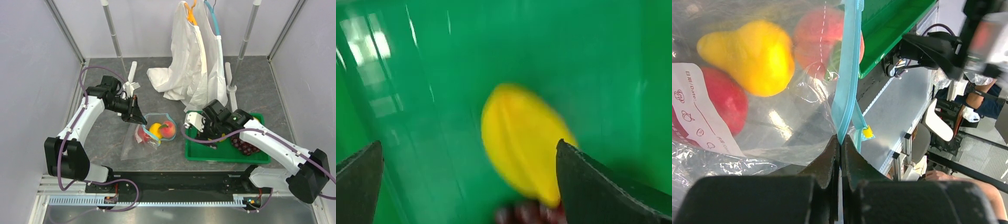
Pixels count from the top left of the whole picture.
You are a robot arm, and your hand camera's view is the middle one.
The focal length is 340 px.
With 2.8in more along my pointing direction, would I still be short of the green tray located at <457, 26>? yes
